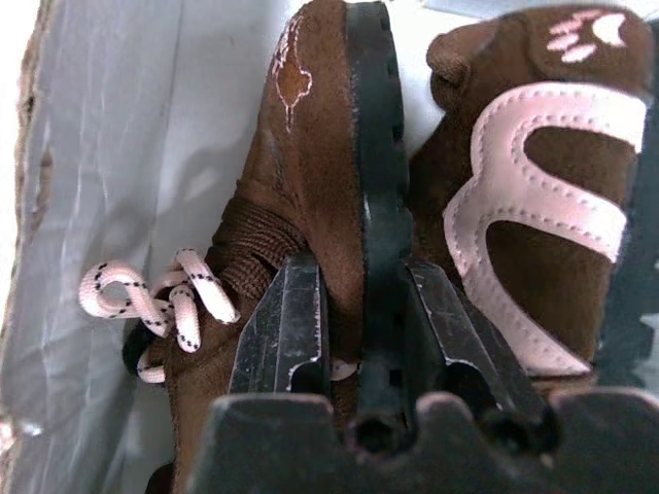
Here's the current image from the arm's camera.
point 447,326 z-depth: 7.2 cm
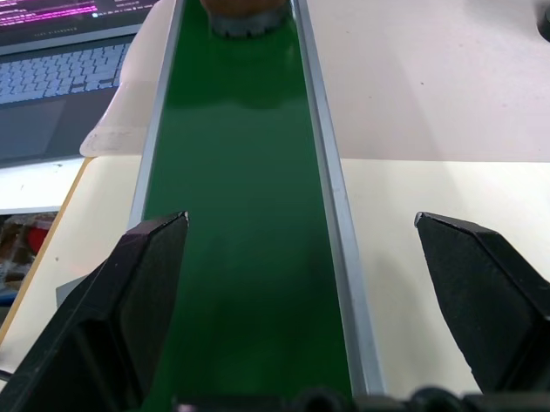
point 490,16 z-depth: 26.6 cm
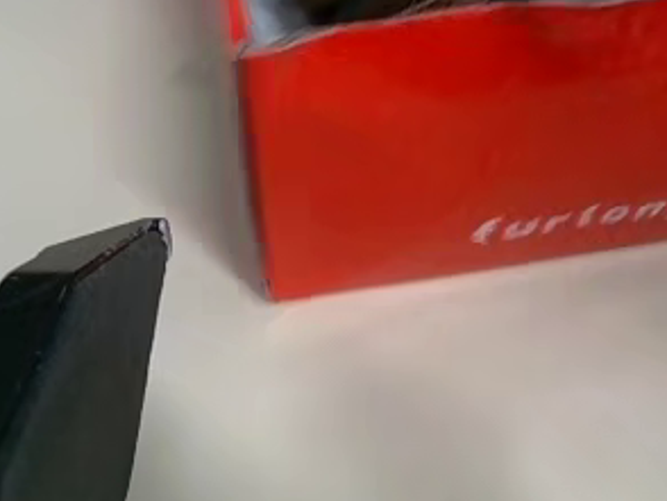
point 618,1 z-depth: 15.0 cm
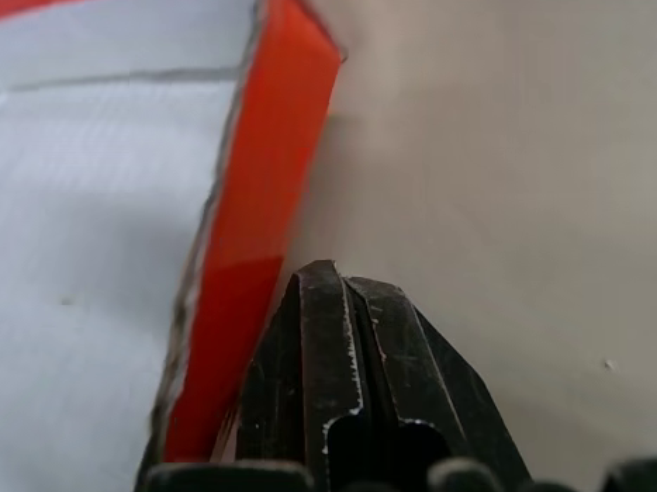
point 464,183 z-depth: 10.8 cm
